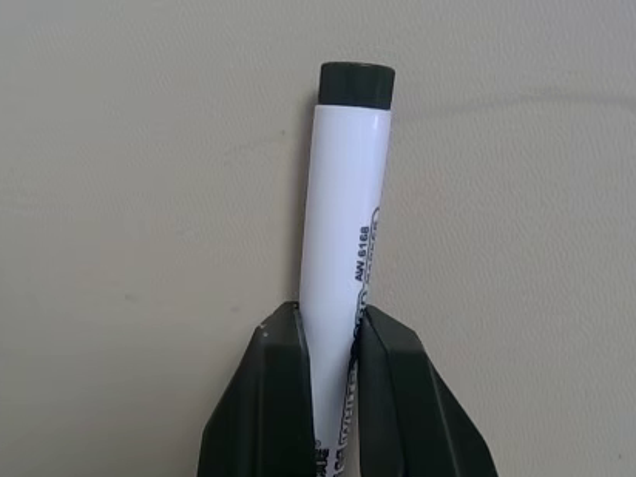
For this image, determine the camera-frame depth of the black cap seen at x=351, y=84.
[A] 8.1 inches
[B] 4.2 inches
B
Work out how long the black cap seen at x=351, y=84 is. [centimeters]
1.3 centimeters.
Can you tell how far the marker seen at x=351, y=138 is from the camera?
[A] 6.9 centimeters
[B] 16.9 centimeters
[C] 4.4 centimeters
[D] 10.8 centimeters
D
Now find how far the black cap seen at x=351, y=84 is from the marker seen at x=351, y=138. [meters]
0.009 meters.
